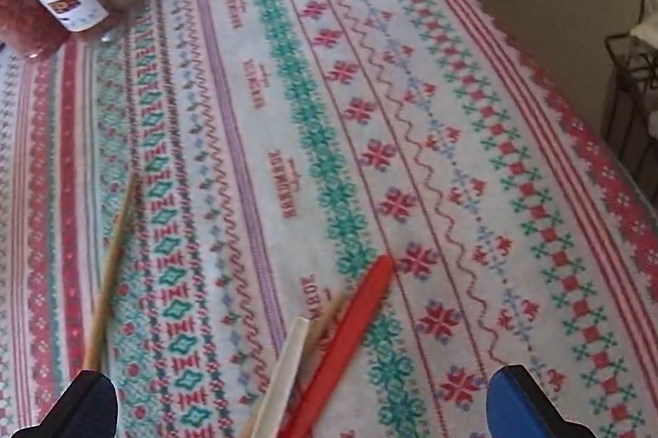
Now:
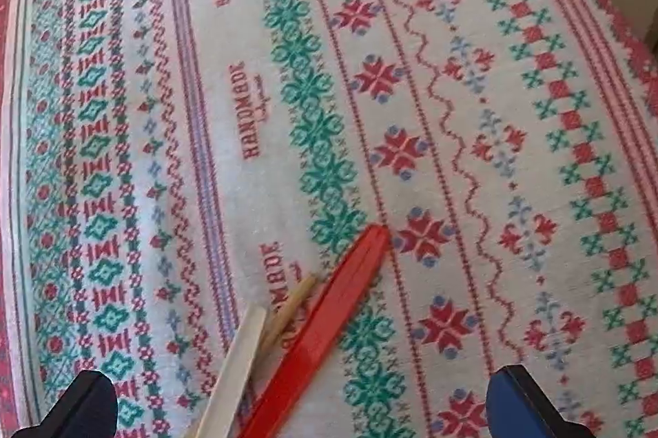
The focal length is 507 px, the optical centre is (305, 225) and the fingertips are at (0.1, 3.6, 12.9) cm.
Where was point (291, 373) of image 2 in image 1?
[328, 368]
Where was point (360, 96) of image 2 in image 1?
[367, 169]
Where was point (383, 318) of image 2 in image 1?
[393, 320]
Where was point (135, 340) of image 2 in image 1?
[204, 358]
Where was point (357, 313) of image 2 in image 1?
[374, 318]
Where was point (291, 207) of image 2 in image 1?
[321, 250]
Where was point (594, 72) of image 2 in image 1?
[533, 133]
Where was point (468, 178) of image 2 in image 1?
[446, 218]
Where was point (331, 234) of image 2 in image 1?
[352, 266]
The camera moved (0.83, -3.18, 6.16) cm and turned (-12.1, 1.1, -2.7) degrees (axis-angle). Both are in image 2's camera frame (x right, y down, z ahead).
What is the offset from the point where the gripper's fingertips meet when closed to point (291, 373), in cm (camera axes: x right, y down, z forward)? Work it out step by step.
Match in image 1: (328, 368)
Lens distortion: small
With the camera's turn undone = (328, 368) rotated by (12.1, -1.1, 2.7) degrees = (314, 258)
Parallax in y = 258 − 373 = -115 px
Pixels from centre = 258 − 225 = 33 px
Depth = (focal length × move down − pixels from centre × move ahead) ÷ parallax = (507 × (-3.18) − 33 × 6.16) ÷ (-115) = (-1612.26 − 203.28) ÷ (-115) = -1815.54 ÷ (-115) = 15.8 cm
Right of the camera = (x − centre x) × depth ÷ focal length = (291 − 305) × 15.8 ÷ 507 = -0.4 cm
Down from the camera = (y − centre y) × depth ÷ focal length = (373 − 225) × 15.8 ÷ 507 = 4.6 cm
Offset = (right, down, depth) − fingertips = (-0.4, 4.6, 15.8) − (0.1, 3.6, 12.9) = (-0.5, 1.0, 2.9) cm
Between the fingers? no
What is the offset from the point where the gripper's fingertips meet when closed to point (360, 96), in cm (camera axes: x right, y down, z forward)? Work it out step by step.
Match in image 1: (367, 169)
Lens distortion: small
With the camera's turn undone = (367, 169) rotated by (12.1, -1.1, 2.7) degrees = (365, 60)
Parallax in y = 60 − 96 = -36 px
Pixels from centre = 60 − 225 = -165 px
Depth = (focal length × move down − pixels from centre × move ahead) ÷ parallax = (507 × (-3.18) − (-165) × 6.16) ÷ (-36) = (-1612.26 − (-1016.4)) ÷ (-36) = -595.86 ÷ (-36) = 16.6 cm
Right of the camera = (x − centre x) × depth ÷ focal length = (360 − 305) × 16.6 ÷ 507 = 1.8 cm
Down from the camera = (y − centre y) × depth ÷ focal length = (96 − 225) × 16.6 ÷ 507 = -4.2 cm
Offset = (right, down, depth) − fingertips = (1.8, -4.2, 16.6) − (0.1, 3.6, 12.9) = (1.7, -7.8, 3.7) cm
Between the fingers? no
